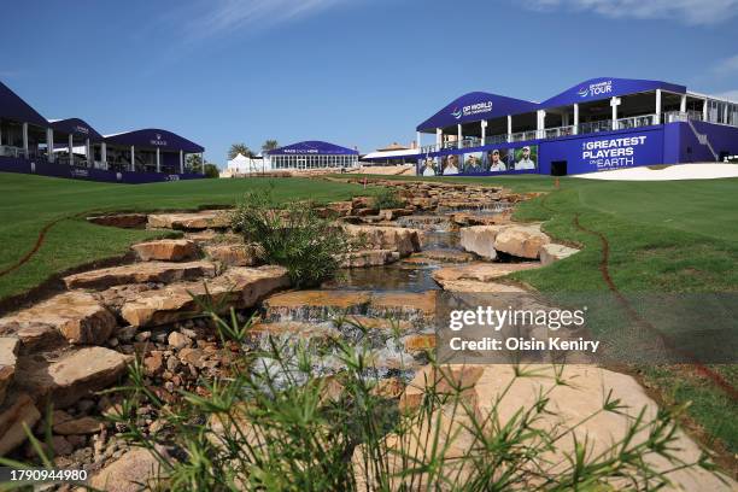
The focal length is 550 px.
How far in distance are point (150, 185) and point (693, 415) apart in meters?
24.2

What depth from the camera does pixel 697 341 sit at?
450 cm

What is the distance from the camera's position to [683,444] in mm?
3172

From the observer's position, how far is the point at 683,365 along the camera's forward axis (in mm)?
4332

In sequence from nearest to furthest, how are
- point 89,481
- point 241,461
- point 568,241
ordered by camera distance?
point 241,461
point 89,481
point 568,241

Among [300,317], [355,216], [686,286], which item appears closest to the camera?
[686,286]

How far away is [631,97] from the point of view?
40.7m

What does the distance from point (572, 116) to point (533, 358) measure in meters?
48.1

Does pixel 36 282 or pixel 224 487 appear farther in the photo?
pixel 36 282

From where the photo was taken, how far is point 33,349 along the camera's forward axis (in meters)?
5.21

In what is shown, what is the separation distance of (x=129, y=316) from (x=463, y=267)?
5.27 meters

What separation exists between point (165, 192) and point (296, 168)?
163 feet

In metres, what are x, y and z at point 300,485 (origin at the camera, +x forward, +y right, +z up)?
(1.86, -0.23, -0.82)

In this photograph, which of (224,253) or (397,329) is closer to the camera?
(397,329)

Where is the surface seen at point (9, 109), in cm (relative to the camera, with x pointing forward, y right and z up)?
(3512, -2316, 880)

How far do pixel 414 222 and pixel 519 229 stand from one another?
5732mm

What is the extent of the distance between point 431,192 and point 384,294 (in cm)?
1661

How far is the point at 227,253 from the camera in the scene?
31.6ft

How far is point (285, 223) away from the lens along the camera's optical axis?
10.2 metres

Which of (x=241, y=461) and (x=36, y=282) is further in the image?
(x=36, y=282)

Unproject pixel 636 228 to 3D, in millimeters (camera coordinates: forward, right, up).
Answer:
(8734, 4273, 280)

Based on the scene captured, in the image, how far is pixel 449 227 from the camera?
628 inches

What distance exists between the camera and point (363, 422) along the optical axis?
7.16 ft
